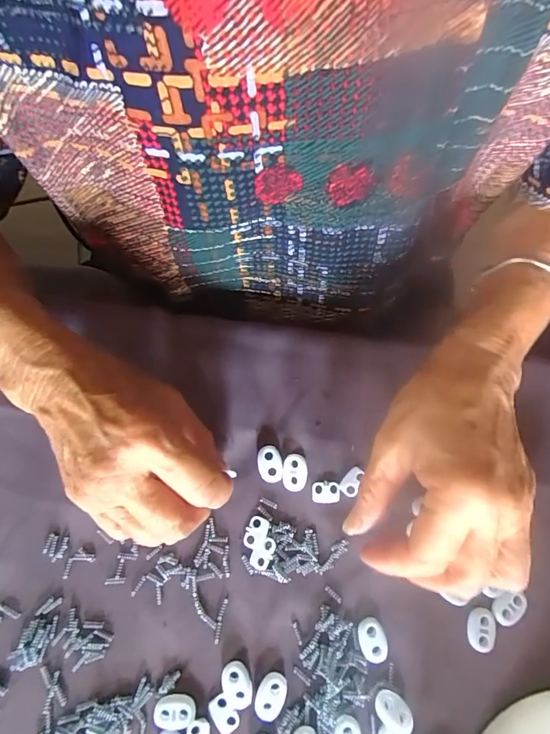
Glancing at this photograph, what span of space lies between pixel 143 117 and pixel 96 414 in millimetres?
137

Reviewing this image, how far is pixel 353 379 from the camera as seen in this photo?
27.3 cm

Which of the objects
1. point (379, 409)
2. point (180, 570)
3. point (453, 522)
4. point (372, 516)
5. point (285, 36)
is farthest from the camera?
point (379, 409)

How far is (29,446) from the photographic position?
0.261 metres

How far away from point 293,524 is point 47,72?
0.885ft

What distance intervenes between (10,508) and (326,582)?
20.2cm

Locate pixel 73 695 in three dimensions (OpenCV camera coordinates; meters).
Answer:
(-0.113, 0.185, 0.224)

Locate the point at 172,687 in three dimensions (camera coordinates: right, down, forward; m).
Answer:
(-0.058, 0.181, 0.225)

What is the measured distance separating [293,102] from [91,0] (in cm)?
8.1

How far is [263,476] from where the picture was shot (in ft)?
0.837

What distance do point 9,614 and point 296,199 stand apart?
0.951 ft

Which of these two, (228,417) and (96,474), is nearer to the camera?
(96,474)

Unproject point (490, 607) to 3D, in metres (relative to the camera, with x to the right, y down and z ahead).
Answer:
(0.128, 0.143, 0.238)

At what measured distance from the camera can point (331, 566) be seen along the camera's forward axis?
24.4 centimetres

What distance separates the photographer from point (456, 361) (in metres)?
0.204

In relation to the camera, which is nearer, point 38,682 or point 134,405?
point 134,405

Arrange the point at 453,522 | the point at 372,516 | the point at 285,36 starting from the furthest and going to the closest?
the point at 372,516
the point at 453,522
the point at 285,36

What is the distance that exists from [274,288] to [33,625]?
10.27 inches

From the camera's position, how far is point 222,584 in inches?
9.49

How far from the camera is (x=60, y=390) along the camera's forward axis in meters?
0.202

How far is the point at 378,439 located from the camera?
0.215m

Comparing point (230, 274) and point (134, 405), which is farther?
point (230, 274)

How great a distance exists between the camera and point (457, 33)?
6.20 inches
